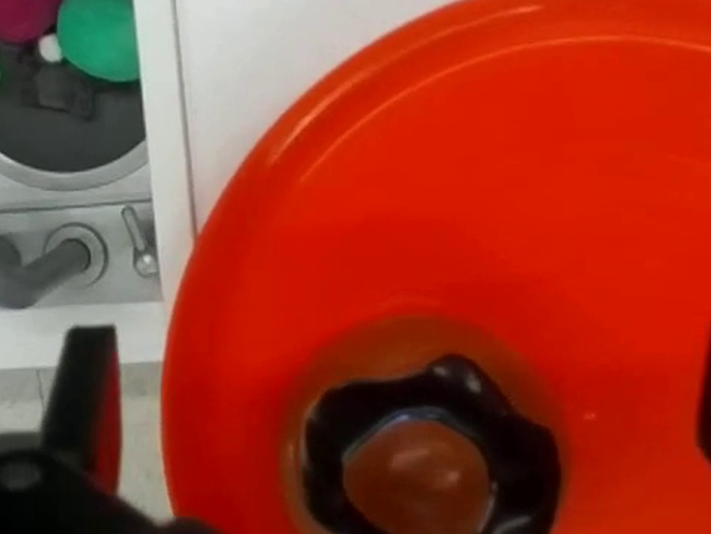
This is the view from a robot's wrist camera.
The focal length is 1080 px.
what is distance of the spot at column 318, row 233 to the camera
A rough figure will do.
0.24m
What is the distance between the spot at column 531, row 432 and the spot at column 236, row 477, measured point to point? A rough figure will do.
0.07m
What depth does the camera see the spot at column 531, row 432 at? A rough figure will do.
0.22m
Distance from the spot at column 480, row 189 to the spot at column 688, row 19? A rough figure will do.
0.05m
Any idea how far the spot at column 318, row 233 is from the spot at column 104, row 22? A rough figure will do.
0.43m
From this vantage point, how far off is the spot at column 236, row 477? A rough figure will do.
0.25m
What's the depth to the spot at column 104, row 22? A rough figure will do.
0.62m
